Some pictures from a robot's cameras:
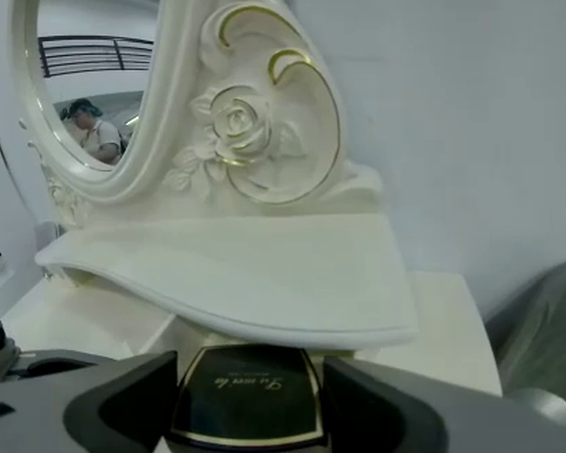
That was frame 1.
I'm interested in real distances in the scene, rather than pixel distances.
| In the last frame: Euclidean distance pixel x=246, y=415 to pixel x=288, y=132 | 0.20 meters |
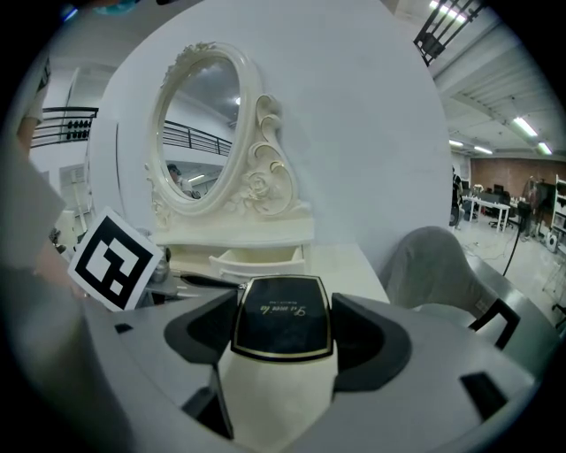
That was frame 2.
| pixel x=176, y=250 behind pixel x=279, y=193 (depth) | 0.14 meters |
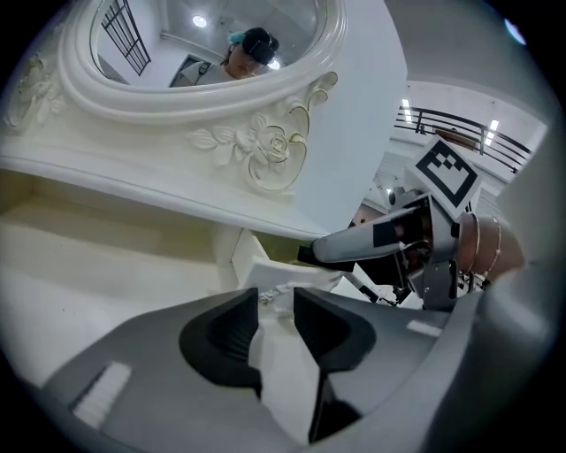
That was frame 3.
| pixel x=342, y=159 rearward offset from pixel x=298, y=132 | 0.16 meters |
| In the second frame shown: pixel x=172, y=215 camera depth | 0.45 meters |
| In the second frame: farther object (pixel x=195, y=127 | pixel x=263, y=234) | pixel x=195, y=127 |
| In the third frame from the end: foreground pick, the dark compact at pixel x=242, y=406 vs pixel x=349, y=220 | the dark compact at pixel x=242, y=406 |
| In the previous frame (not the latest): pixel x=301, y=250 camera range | 0.23 meters |
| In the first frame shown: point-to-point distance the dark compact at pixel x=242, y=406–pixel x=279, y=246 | 0.12 meters |
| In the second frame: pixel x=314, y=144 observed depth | 0.31 meters |
